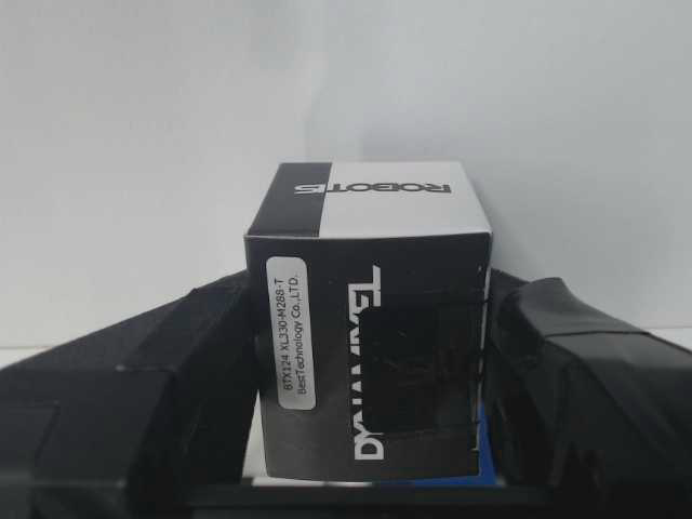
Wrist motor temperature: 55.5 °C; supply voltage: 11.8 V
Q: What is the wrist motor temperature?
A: 55.5 °C
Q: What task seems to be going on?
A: Gripping a small box
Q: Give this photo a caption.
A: A black and white Dynamixel box sits between two dark gripper fingers.
Q: What distance is the box seen at (368, 336) from the camera at? (in centimetres) Roughly is fine.
A: 14 cm
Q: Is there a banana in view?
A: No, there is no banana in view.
